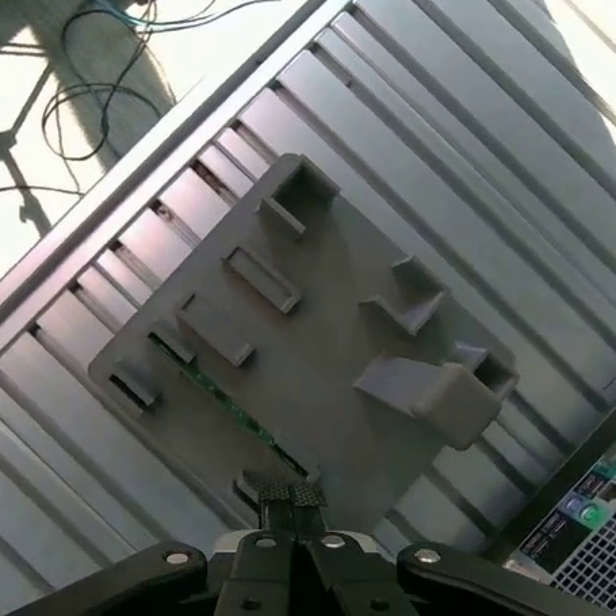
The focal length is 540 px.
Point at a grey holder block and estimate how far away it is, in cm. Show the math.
Location: (444, 398)
Opposite edges: (413, 418), (447, 363)
Size in pixels = √((447 − 413)² + (418 − 363)²) = 65 px
Real size ≈ 2.8 cm
Depth = focal length × real size / size in pixels = 540 × 2.8 / 65 = 23.3 cm
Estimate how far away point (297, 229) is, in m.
0.329
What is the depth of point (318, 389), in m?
0.363
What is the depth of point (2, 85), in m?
1.194
